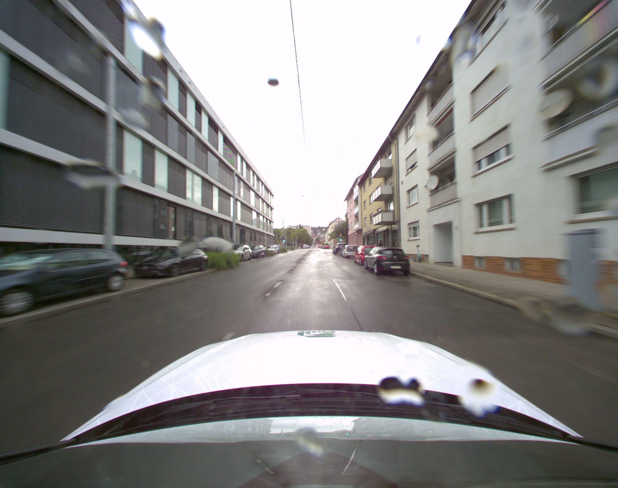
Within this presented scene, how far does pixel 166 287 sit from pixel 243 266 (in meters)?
8.07

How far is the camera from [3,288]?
16.6 feet

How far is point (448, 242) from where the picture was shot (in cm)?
1516

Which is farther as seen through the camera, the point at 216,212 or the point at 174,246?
the point at 216,212

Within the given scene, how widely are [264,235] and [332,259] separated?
1223 inches

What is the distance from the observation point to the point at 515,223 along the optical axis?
29.5 ft

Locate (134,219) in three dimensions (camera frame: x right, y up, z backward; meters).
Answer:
(-11.67, 1.50, -15.06)

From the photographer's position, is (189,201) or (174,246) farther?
(189,201)

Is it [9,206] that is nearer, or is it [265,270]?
[9,206]

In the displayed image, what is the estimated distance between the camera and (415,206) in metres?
18.1

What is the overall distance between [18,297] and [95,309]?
1.42 meters

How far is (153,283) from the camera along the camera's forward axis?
383 inches

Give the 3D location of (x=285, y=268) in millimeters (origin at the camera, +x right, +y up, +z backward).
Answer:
(-1858, -1707, -15629)

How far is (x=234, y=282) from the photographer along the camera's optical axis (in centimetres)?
948

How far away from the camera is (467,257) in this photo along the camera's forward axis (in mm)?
11908

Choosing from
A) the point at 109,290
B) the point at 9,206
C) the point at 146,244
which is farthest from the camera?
the point at 146,244

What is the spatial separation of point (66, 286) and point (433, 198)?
17538 mm

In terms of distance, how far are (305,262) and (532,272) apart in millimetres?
14598

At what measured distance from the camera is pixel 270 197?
60.0m

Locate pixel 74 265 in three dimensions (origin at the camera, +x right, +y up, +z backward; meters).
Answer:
(-7.06, -0.67, -6.82)

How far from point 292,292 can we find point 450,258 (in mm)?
12354

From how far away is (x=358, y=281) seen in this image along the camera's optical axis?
9.66 meters

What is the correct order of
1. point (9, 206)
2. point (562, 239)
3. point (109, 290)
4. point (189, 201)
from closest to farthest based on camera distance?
point (562, 239) < point (109, 290) < point (9, 206) < point (189, 201)
